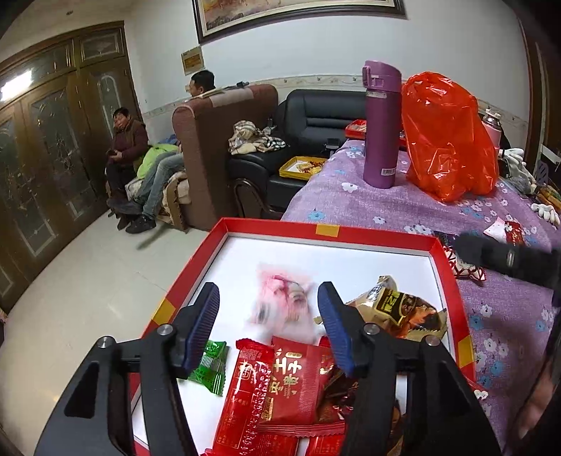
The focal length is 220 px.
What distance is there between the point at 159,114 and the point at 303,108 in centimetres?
212.3

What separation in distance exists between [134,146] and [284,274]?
2.237 m

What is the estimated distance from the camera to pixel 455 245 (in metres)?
0.217

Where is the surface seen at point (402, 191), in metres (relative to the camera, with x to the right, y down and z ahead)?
(0.221, -0.066, 0.348)

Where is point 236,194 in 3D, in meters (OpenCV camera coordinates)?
(-0.295, -0.230, 1.457)

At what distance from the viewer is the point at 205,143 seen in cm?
114.4

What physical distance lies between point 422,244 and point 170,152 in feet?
6.536

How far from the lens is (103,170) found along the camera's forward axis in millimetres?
2076

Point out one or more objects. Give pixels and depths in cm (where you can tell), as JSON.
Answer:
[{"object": "blurred pink packet", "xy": [282, 299]}, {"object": "red tray", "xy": [453, 281], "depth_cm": 15.8}]

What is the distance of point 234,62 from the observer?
5.344ft

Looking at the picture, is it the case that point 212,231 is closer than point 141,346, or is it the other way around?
point 141,346

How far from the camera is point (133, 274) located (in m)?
1.315

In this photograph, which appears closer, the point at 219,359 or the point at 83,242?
the point at 219,359

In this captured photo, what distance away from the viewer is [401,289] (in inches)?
7.60

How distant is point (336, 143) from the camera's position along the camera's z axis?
136.5 centimetres

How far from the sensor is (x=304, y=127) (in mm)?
1501

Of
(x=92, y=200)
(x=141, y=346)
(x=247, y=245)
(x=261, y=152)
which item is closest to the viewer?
(x=141, y=346)

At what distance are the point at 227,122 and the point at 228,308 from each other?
4.260ft
